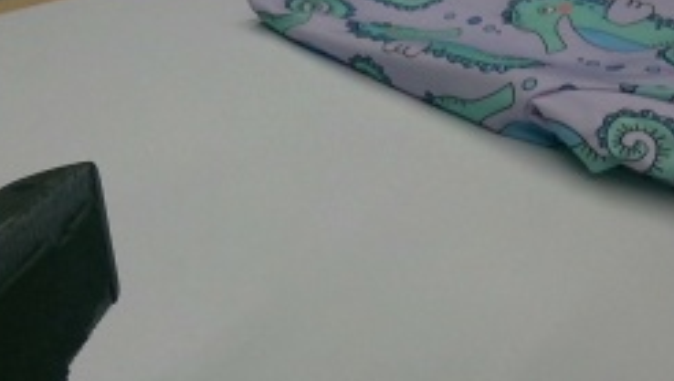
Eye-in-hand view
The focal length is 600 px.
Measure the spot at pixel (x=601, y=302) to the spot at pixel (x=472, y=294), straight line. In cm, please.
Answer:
About 4 cm.
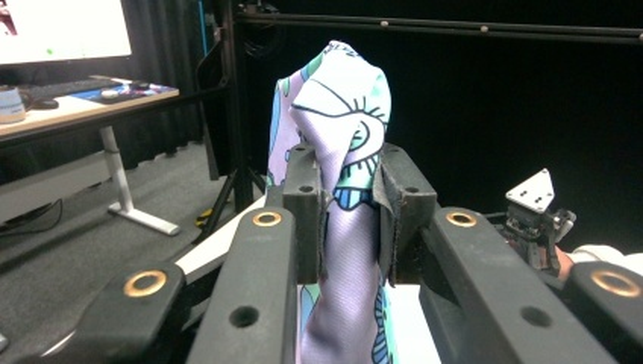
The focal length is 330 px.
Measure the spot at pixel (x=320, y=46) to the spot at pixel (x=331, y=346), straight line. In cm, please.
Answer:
About 140 cm.
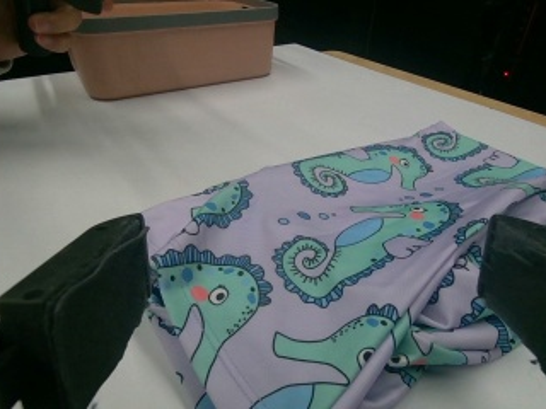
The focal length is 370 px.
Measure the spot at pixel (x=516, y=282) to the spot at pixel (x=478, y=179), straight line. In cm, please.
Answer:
About 22 cm.
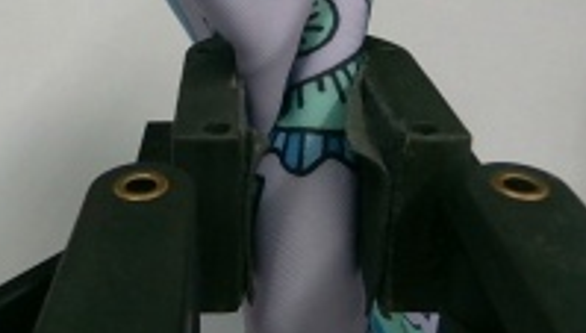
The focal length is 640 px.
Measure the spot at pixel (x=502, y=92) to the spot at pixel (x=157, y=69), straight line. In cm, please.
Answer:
About 16 cm.
